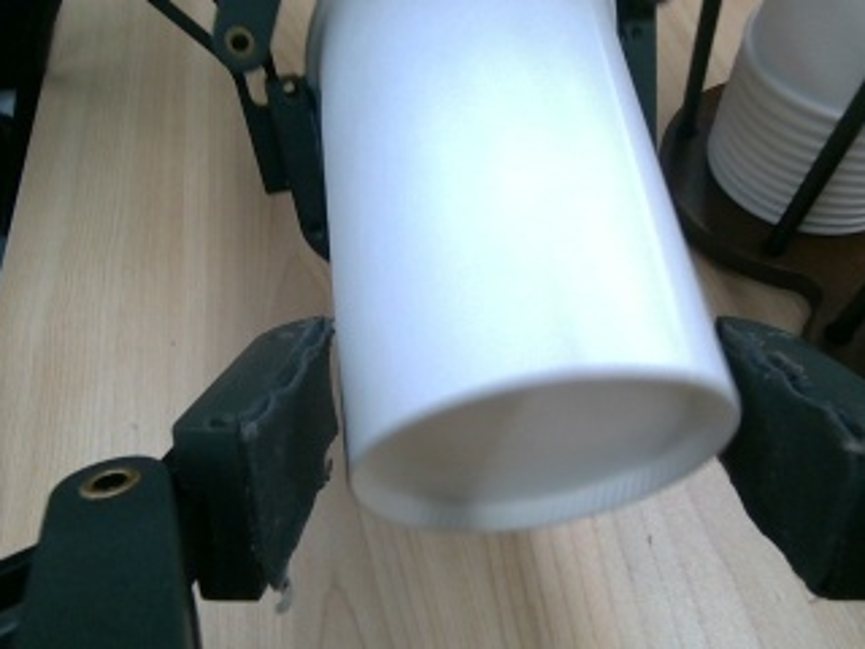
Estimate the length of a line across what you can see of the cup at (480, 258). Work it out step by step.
Real span ≈ 5.6 cm
Opposite edges: (334, 273), (681, 239)
Span in the image = √((681 − 334)² + (273 − 239)²) = 349 px
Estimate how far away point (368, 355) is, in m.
0.090
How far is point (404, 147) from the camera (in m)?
0.096
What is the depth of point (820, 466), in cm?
6.9
